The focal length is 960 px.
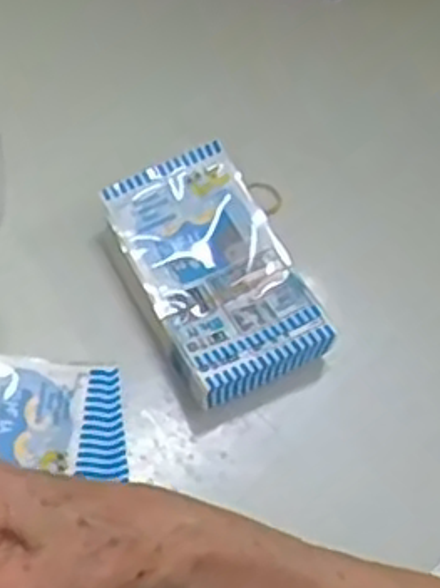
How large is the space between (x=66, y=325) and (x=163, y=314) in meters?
0.053

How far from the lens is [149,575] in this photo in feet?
1.106

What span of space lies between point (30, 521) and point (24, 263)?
0.577 feet

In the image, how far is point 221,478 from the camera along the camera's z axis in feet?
1.450

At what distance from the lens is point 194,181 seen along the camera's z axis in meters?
0.475

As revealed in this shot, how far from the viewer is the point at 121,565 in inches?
13.03

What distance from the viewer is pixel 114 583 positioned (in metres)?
0.331

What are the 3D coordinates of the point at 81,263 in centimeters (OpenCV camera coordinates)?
(-7.0, -1.5, 47.8)

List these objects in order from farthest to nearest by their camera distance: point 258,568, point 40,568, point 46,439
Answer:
point 46,439, point 258,568, point 40,568

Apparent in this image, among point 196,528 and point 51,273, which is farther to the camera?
point 51,273

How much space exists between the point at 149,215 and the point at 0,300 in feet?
0.280

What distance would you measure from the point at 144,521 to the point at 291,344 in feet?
0.432

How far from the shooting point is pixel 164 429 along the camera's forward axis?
0.444m

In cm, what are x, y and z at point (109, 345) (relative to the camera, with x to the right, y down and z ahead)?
(-5.3, 2.5, 45.8)

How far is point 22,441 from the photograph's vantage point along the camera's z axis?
0.429 meters

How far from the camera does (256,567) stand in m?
0.352

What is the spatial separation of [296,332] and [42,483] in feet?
0.508

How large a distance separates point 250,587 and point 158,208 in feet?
0.614

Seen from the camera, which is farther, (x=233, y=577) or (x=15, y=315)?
(x=15, y=315)

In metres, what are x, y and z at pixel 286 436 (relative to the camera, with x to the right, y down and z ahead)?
(0.031, 0.067, 0.462)

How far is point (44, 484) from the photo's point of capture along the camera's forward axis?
33.1 centimetres

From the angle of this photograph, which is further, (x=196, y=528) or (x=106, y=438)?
(x=106, y=438)

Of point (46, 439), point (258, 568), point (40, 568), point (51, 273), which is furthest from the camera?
point (51, 273)
